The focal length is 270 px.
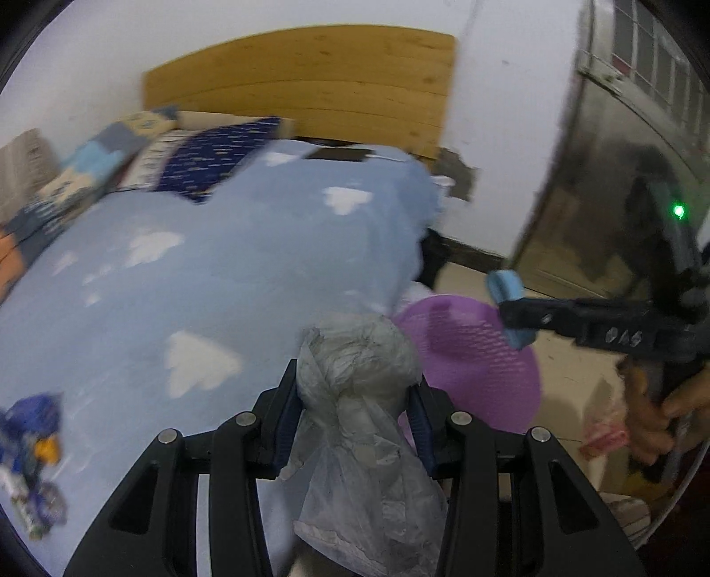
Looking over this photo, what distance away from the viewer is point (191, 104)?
72.3 centimetres

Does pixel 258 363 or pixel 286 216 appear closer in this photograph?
pixel 258 363

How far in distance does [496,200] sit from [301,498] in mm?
905

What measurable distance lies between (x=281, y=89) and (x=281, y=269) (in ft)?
2.229

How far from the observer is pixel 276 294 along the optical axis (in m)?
0.329

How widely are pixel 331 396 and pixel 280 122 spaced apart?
80.2 centimetres

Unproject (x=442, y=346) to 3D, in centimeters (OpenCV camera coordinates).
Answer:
(12.8, 7.3, 37.8)

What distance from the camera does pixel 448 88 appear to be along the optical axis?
53.3 centimetres

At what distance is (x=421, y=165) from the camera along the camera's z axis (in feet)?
2.026

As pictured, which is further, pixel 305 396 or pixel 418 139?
pixel 418 139

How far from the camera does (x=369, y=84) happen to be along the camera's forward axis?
58.4 cm

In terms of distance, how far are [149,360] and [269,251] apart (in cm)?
22.6

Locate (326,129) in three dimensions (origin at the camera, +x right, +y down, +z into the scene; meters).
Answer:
(-0.083, -0.495, 0.704)

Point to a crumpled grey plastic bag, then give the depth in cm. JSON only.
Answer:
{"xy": [355, 368], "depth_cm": 8.9}

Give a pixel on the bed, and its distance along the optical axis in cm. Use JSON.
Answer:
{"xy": [200, 266], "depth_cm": 35.5}

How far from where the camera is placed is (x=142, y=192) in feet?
1.812

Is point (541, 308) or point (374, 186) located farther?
point (374, 186)

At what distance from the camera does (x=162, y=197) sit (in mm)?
523

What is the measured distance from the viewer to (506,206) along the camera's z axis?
2.489 ft
